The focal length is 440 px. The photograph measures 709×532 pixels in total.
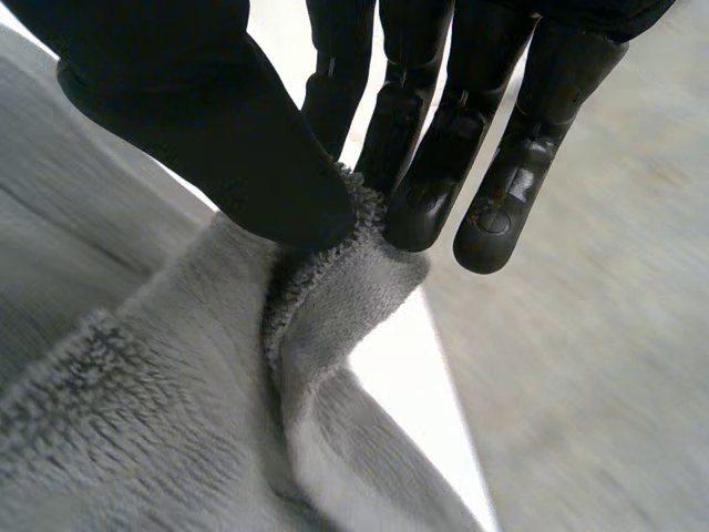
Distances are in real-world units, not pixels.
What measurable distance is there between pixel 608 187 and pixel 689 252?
14.9 cm

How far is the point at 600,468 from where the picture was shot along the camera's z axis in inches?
20.95

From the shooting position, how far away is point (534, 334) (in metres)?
0.641

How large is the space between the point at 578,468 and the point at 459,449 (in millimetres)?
149

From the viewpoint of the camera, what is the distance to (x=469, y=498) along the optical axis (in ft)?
1.667

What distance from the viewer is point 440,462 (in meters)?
0.473

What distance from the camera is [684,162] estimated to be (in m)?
0.630

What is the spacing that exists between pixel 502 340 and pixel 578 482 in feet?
0.675

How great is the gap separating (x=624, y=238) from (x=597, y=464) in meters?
0.314

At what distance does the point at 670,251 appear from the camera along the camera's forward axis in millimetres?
590

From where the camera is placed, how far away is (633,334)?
1.881 ft

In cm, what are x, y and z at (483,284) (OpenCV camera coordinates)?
(21.9, 3.6, 71.8)

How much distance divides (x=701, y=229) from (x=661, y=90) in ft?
0.850

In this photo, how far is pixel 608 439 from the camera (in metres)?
0.541

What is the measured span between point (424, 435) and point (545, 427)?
218 mm

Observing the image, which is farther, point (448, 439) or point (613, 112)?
point (613, 112)

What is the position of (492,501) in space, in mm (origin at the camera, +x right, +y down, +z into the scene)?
(189, 319, 578)

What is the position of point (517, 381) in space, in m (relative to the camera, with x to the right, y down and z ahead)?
(0.241, 0.172, 0.625)

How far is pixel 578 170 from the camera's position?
71.1 centimetres
